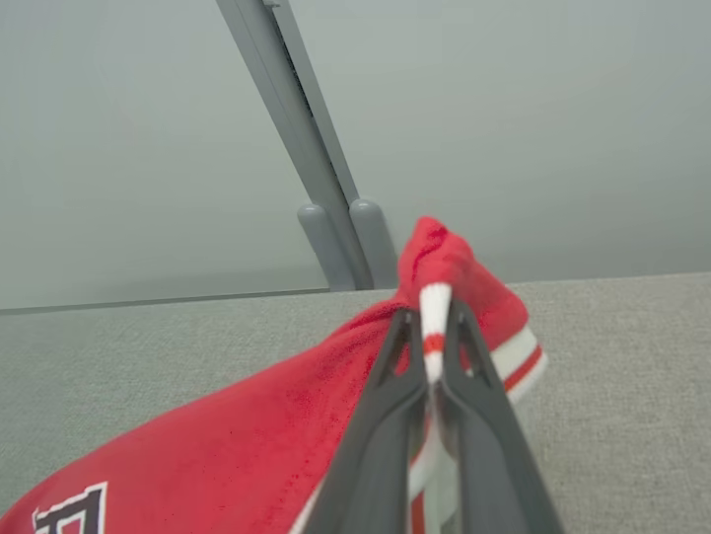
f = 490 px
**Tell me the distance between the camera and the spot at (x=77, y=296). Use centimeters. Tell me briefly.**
The camera is 89.5 cm from the spot at (x=77, y=296).

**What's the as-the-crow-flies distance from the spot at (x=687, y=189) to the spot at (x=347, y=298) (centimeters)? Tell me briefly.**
Straight line: 41.5 cm.

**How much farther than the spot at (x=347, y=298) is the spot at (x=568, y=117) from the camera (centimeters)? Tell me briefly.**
Around 11.1 cm, I think.

